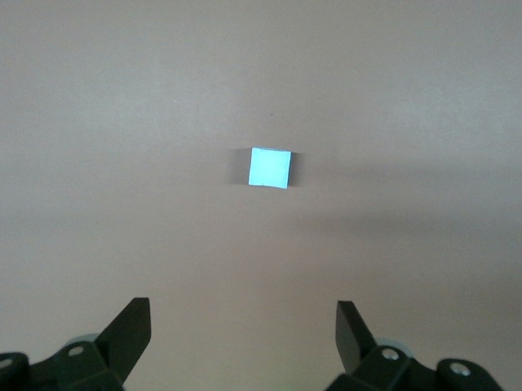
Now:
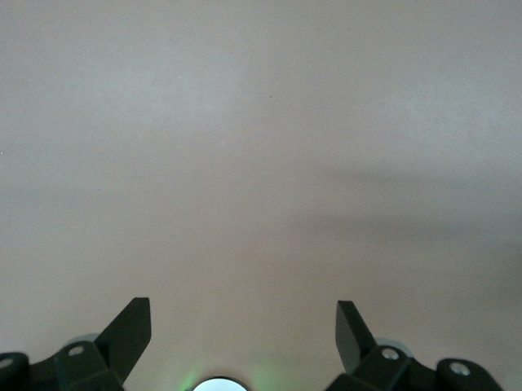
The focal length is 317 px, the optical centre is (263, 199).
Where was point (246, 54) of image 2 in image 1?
[243, 72]
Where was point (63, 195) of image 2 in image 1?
[60, 232]
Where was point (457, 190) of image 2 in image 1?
[475, 197]
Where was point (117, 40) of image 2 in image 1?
[108, 67]
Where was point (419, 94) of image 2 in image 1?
[427, 100]
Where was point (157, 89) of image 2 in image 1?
[152, 114]
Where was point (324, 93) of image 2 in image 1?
[327, 106]
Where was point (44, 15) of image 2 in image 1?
[31, 48]
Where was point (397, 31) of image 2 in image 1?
[399, 37]
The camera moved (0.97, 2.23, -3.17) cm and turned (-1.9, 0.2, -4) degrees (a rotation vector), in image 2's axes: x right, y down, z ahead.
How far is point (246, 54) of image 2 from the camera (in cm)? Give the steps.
In image 1: (243, 72)
Lens distortion: small
With the camera's turn undone = (243, 72) rotated by (1.9, -0.2, 4) degrees = (251, 58)
Shift in x = 251 - 246 = 5 px, too small to triangulate
Depth ≈ 55.2 cm
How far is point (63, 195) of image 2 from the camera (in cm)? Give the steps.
In image 1: (60, 232)
Lens distortion: small
With the camera's turn undone = (60, 232) rotated by (1.9, -0.2, 4) degrees = (57, 207)
Shift in y = 207 - 195 = 12 px
Pixels from centre = 207 - 199 = 8 px
Depth = (focal length * move down - pixels from centre * move ahead) / shift = (317 * 2.23 - 8 * (-3.17)) / 12 = (706.91 - (-25.36)) / 12 = 732.27 / 12 = 61.0 cm
